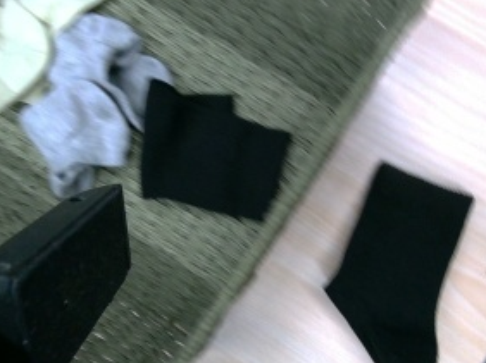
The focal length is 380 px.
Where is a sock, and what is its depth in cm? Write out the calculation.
Position in the image: (383, 289)
Edge pixels: (373, 358), (413, 178)
Size in pixels = √((413 - 373)² + (358 - 178)²) = 184 px
True size ≈ 13.5 cm
Depth = focal length · true size / size in pixels = 380 · 13.5 / 184 = 27.9 cm
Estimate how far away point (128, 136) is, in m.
0.280
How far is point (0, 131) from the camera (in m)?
0.306
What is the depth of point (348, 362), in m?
0.284
